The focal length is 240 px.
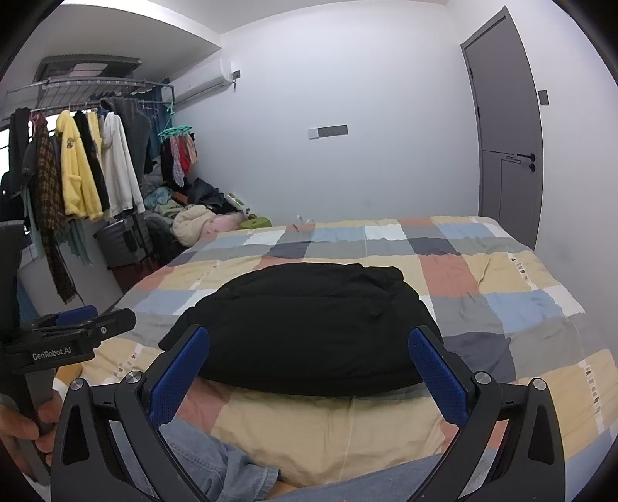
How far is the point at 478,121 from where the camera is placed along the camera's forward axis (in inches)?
58.68

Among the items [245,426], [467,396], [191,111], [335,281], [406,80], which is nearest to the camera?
[467,396]

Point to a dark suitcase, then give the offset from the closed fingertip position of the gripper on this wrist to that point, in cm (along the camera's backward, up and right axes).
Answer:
(119, 241), offset (-152.0, 19.1, -169.3)

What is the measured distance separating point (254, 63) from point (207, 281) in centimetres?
217.1

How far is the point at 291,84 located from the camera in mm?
1770

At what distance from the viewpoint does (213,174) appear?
229.6cm

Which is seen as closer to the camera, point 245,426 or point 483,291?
point 245,426

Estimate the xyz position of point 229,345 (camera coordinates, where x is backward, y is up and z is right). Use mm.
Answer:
(-396, -158, -141)

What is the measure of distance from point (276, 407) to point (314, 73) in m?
2.361

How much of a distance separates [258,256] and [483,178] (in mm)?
2121

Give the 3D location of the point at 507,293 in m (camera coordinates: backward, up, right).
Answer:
(-0.523, -0.107, 0.605)

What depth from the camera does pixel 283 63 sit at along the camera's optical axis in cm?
167.6

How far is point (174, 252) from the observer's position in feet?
6.745

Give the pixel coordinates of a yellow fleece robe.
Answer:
[75, 170]

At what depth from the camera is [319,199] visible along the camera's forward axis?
2.233m

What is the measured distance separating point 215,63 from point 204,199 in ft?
4.708

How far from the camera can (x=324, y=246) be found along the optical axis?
1.050m

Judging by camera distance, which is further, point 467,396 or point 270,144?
point 270,144

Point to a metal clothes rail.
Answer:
[89, 87]

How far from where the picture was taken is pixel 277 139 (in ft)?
6.678
